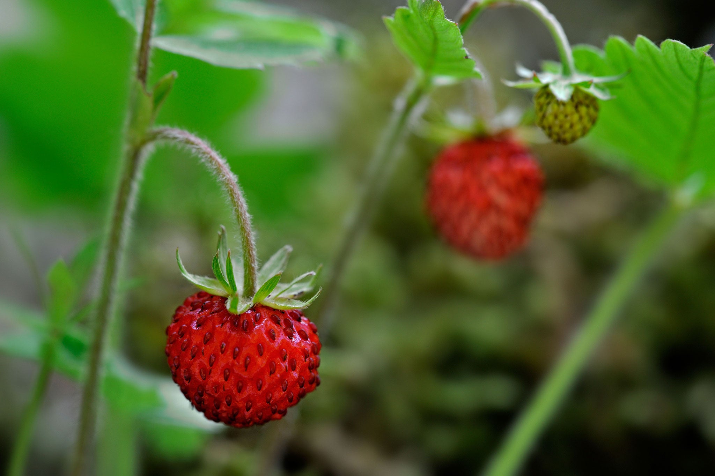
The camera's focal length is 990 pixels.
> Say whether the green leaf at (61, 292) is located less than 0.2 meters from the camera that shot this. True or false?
True.
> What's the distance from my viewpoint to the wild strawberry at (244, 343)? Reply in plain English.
I'd say 0.089 meters.
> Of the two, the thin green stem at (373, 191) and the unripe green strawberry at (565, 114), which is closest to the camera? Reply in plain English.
I'd say the unripe green strawberry.
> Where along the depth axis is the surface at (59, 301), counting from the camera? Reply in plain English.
Around 0.108 meters.
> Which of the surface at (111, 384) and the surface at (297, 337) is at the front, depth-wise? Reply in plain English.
It's the surface at (297, 337).
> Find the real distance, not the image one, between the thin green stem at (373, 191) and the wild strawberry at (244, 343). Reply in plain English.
Close to 0.031 meters.
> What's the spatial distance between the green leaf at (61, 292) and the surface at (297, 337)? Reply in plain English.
0.030 meters or so.
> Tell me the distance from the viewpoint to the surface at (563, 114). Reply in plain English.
That's 0.092 meters.
